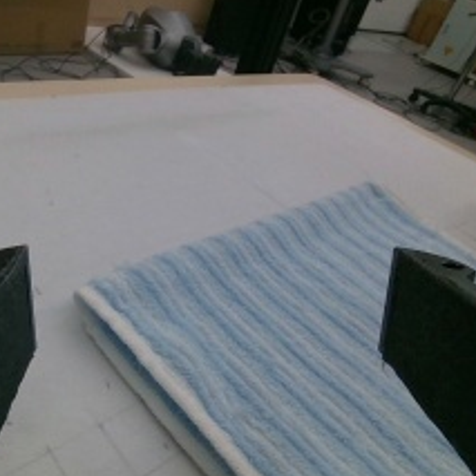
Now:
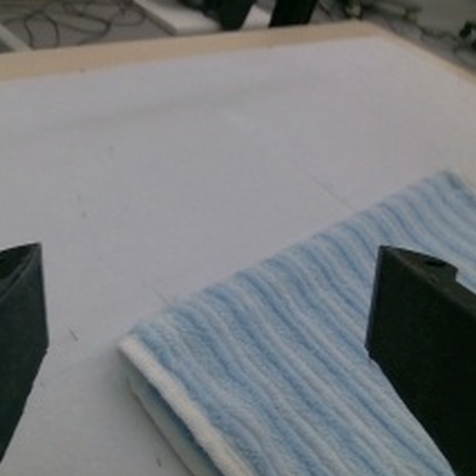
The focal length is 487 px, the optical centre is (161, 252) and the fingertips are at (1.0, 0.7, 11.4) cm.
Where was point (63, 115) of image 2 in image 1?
[35, 129]
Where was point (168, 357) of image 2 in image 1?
[118, 301]
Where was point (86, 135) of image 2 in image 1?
[54, 144]
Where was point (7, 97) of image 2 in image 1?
out of view
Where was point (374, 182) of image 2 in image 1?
[305, 187]
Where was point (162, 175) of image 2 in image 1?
[120, 176]
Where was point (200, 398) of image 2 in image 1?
[144, 332]
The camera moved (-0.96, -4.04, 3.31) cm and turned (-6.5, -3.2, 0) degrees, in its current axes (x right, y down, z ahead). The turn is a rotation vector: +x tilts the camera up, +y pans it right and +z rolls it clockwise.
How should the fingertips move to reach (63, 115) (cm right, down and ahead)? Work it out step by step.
In image 1: (35, 129)
Lens distortion: small
Corrected for the turn = (35, 129) rotated by (6.5, 3.2, 0) degrees = (60, 70)
Parallax in y = 70 − 115 = -45 px
Pixels from centre = 70 − 252 = -182 px
Depth = (focal length × move down − pixels from centre × move ahead) / parallax = (487 × (-4.04) − (-182) × 3.31) / (-45) = (-1967.48 − (-602.42)) / (-45) = -1365.06 / (-45) = 30.3 cm
Right of the camera = (x − centre x) × depth / focal length = (63 − 161) × 30.3 / 487 = -6.1 cm
Down from the camera = (y − centre y) × depth / focal length = (115 − 252) × 30.3 / 487 = -8.5 cm
From the fingertips = (right, down, depth) − fingertips = (-6.1, -8.5, 30.3) − (1.0, 0.7, 11.4) = (-7.1, -9.2, 18.9) cm
Would closing now pinch that exact spot? no
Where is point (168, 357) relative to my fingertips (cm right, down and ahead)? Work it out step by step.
In image 1: (118, 301)
Lens distortion: small
Corrected for the turn = (118, 301) rotated by (6.5, 3.2, 0) degrees = (145, 246)
Parallax in y = 246 − 357 = -111 px
Pixels from centre = 246 − 252 = -6 px
Depth = (focal length × move down − pixels from centre × move ahead) / parallax = (487 × (-4.04) − (-6) × 3.31) / (-111) = (-1967.48 − (-19.86)) / (-111) = -1947.62 / (-111) = 17.5 cm
Right of the camera = (x − centre x) × depth / focal length = (168 − 161) × 17.5 / 487 = 0.3 cm
Down from the camera = (y − centre y) × depth / focal length = (357 − 252) × 17.5 / 487 = 3.8 cm
From the fingertips = (right, down, depth) − fingertips = (0.3, 3.8, 17.5) − (1.0, 0.7, 11.4) = (-0.7, 3.1, 6.1) cm
Would closing now pinch that exact spot? no
